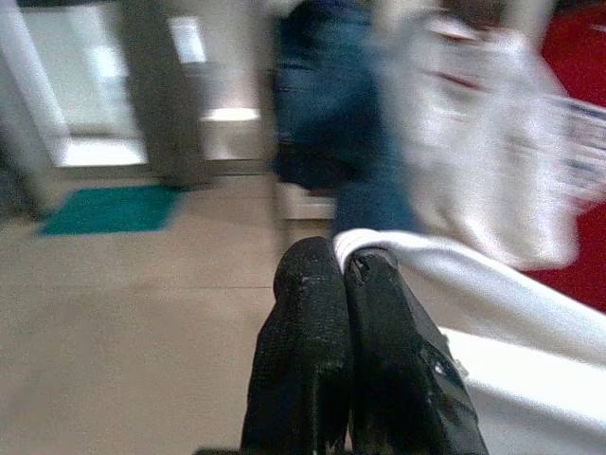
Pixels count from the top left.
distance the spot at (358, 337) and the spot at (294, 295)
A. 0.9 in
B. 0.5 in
B.
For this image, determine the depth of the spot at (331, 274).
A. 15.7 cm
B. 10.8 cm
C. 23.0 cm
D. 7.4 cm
D.
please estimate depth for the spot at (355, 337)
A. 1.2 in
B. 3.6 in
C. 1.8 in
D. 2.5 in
D.
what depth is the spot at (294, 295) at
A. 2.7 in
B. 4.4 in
A.
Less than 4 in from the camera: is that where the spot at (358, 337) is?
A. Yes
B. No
A.
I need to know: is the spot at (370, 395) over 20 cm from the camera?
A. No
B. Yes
A.
